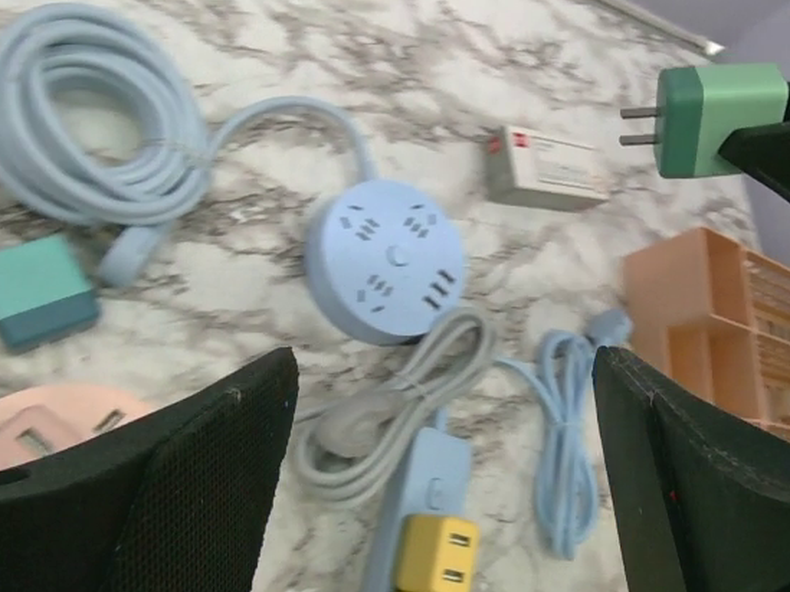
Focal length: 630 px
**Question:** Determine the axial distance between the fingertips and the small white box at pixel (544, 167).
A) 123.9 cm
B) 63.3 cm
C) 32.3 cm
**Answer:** C

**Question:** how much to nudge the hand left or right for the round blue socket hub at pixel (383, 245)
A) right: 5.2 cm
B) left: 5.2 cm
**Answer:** B

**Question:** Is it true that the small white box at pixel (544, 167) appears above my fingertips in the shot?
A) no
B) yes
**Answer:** B

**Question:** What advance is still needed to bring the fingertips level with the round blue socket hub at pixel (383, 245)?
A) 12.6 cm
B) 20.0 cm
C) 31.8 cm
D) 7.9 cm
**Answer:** B

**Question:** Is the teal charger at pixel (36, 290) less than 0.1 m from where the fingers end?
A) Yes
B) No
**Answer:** B

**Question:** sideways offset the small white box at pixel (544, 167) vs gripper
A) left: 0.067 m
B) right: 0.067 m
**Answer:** B

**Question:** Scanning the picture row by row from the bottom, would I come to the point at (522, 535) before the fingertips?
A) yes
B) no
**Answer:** A

